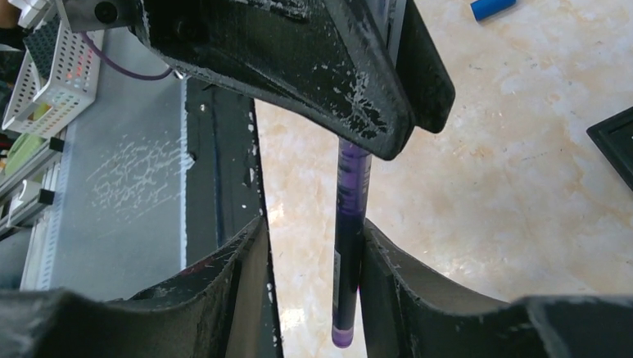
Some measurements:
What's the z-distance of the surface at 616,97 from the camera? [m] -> 0.220 meters
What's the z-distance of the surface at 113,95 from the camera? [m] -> 0.674 meters
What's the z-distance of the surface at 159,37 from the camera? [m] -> 0.100 meters
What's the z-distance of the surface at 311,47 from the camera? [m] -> 0.078 meters
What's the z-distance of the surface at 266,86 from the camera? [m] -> 0.092 meters
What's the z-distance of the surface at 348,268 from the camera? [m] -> 0.118 meters
